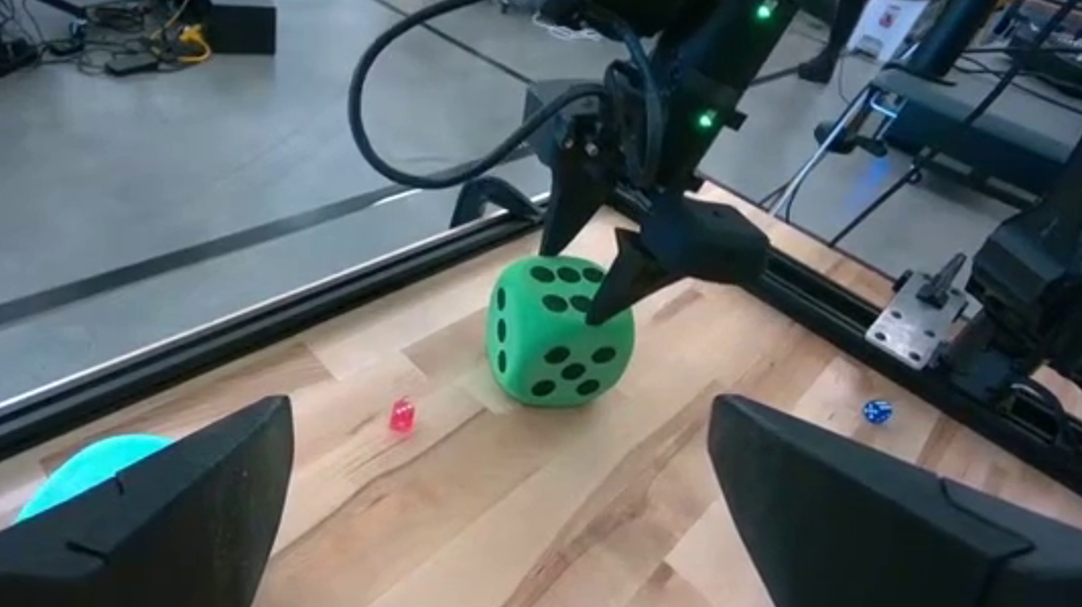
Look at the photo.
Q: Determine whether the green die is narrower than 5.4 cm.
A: no
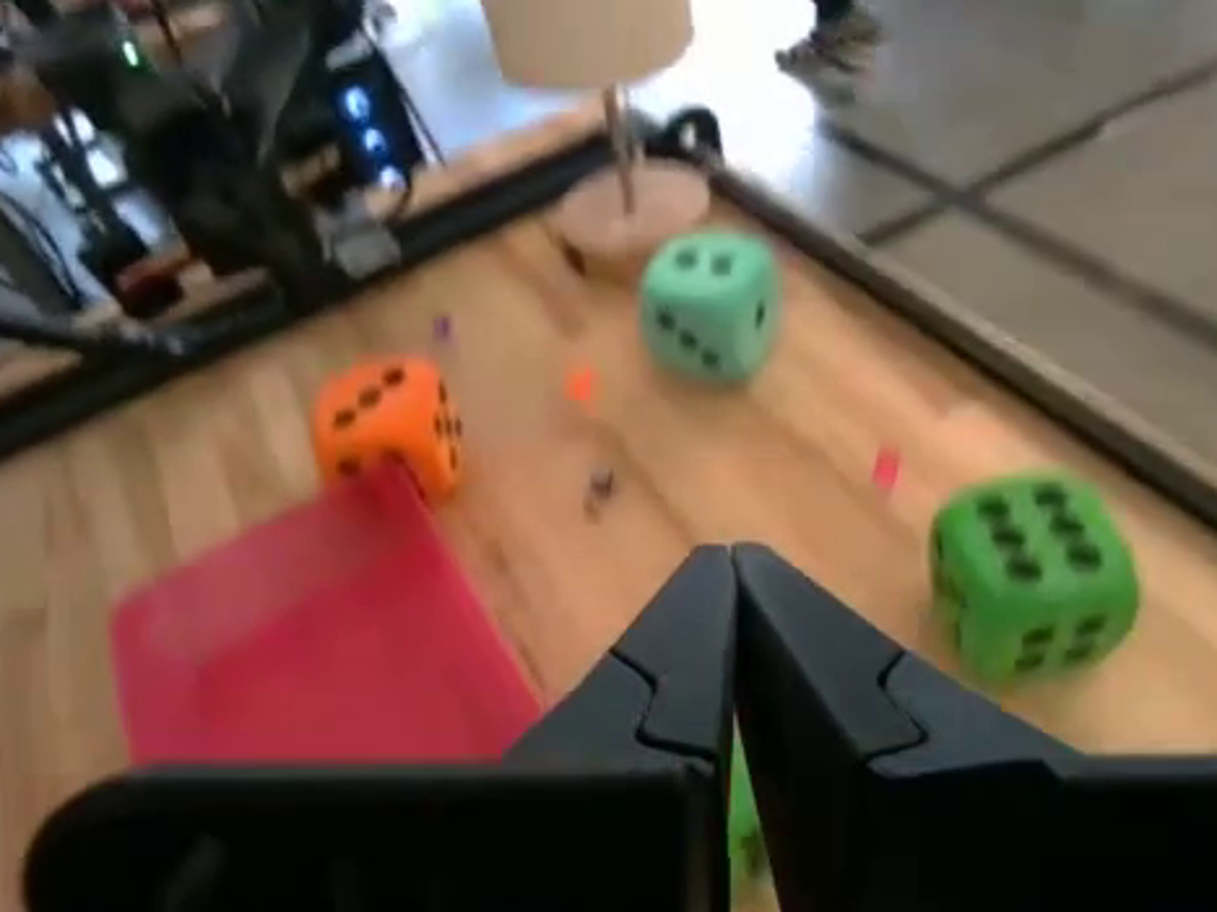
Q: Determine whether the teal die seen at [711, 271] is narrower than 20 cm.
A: yes
